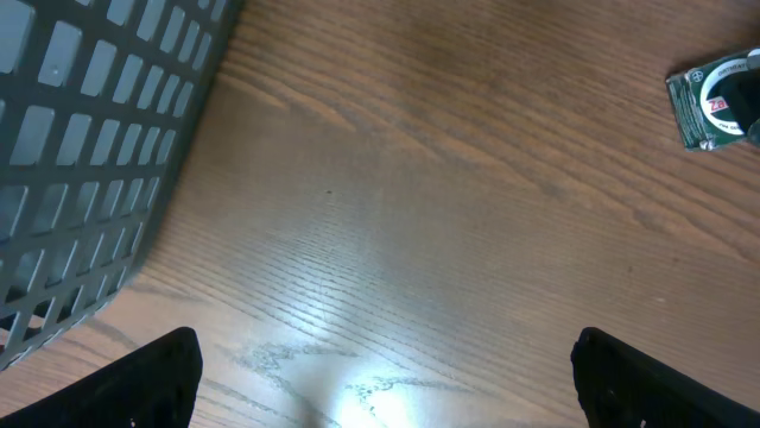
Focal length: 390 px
If I want the fingers aimed exactly at the green Zam-Buk box near 708,126, how do I shift them without going forward? Roughly is fine.
Answer:
right by 10 in, then up by 0 in
Distance of the green Zam-Buk box near 708,126 from the lens? Roughly is fine.
Answer:
11 in
